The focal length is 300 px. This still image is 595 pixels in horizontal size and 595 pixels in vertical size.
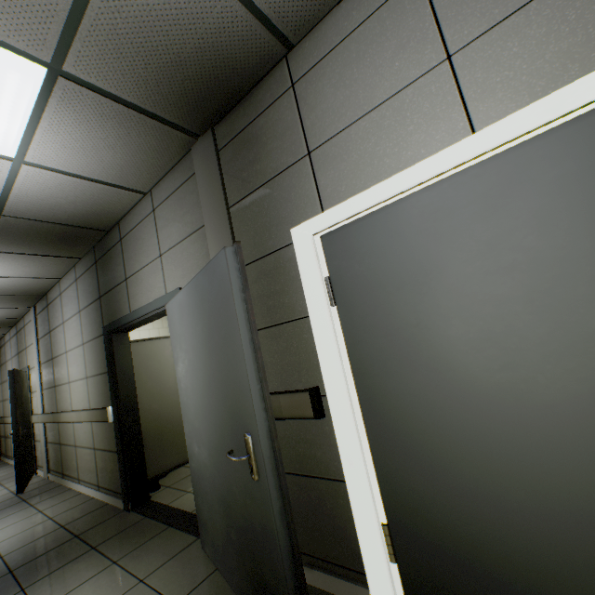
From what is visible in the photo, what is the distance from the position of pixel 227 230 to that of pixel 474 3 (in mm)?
1812

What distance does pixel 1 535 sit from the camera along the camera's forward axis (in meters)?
3.54

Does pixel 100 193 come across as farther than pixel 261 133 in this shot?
Yes

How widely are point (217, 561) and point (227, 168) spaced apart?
290 centimetres

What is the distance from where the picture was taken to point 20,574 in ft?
8.69

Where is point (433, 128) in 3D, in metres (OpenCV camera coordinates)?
(0.64, -0.80, 1.41)

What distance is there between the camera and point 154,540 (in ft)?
8.93

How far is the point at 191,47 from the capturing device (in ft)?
5.75

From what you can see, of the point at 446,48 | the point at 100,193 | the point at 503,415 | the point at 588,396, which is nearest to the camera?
the point at 588,396

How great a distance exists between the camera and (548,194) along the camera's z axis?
45.1 inches

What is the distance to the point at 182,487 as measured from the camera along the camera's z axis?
12.4ft

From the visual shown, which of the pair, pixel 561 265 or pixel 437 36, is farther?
pixel 437 36

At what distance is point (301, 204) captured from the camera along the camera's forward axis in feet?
6.19

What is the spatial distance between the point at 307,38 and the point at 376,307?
1.71 m

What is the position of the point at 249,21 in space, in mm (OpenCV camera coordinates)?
(-271, -1560, 1684)

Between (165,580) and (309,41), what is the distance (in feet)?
12.5

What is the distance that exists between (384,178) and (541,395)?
3.90ft

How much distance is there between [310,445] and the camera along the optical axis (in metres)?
1.87

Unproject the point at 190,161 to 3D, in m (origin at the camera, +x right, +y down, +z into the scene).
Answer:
(-0.95, -1.20, 2.63)

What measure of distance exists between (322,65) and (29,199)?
287 cm

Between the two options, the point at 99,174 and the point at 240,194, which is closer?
the point at 240,194

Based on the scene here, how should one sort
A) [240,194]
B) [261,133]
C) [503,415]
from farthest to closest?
[240,194], [261,133], [503,415]

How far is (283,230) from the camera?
1.98 m
